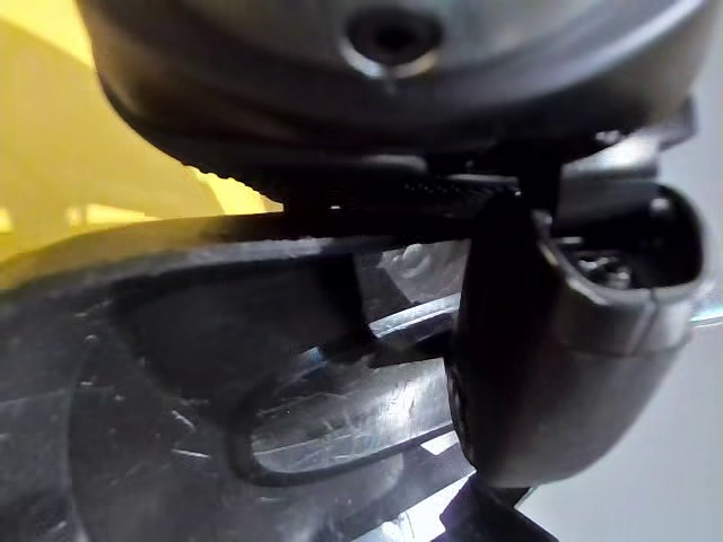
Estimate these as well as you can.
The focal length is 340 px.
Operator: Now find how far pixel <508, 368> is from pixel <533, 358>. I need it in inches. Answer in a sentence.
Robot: The direct distance between pixel <533, 358> and pixel <508, 368> works out to 0.3 inches.
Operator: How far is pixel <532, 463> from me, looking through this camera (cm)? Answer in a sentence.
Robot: Seen from the camera, pixel <532, 463> lies at a depth of 7.9 centimetres.
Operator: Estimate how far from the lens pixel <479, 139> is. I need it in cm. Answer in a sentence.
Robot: Pixel <479, 139> lies at roughly 5.0 centimetres from the camera.
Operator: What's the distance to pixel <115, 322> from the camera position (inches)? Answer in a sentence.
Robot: Pixel <115, 322> lies at roughly 2.8 inches from the camera.
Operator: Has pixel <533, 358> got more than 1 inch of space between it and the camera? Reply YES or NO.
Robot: YES.
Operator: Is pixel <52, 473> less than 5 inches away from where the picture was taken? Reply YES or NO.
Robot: YES.
